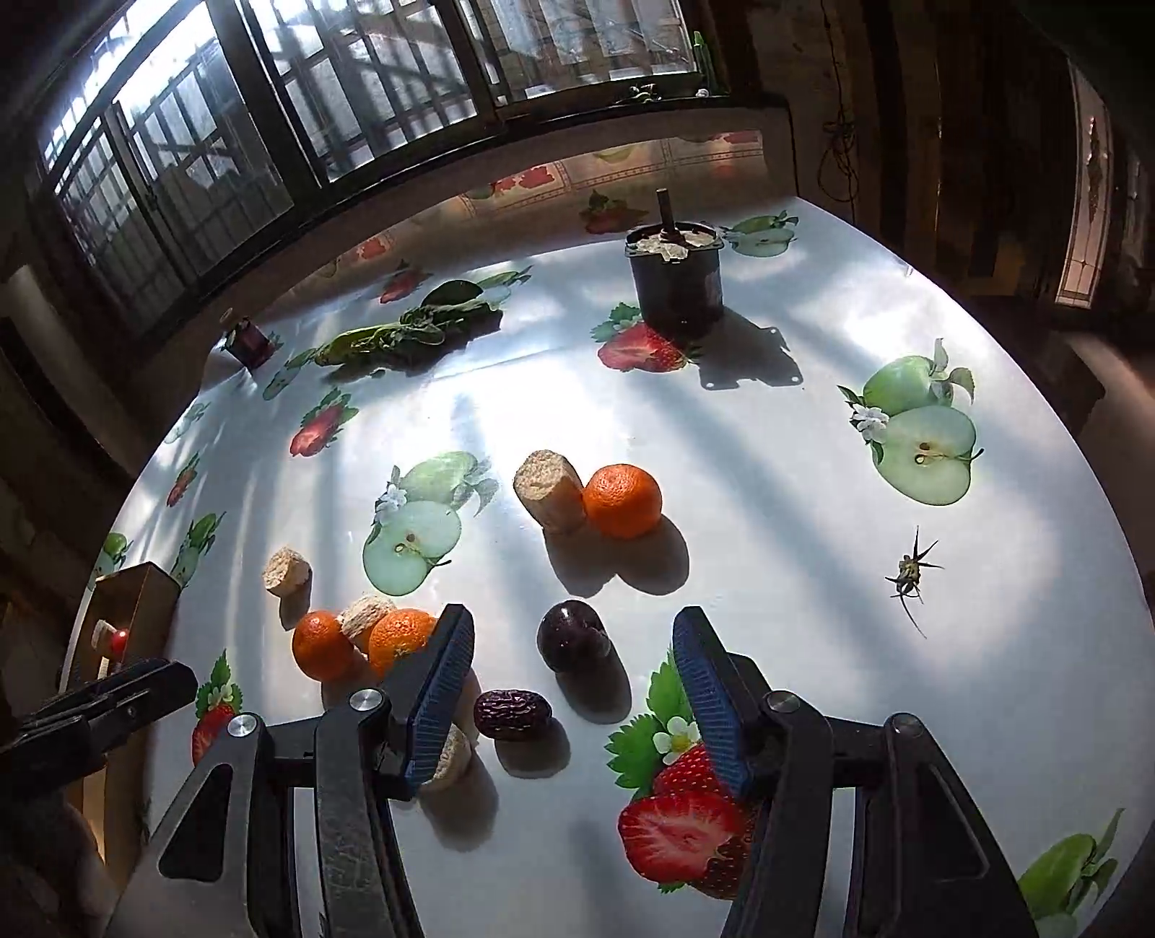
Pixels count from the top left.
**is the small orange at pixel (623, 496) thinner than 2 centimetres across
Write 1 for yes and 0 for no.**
0

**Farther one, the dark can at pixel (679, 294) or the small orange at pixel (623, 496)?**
Farther: the dark can

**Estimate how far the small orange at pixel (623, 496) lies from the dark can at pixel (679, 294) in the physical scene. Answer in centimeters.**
Close to 15.3 centimetres.

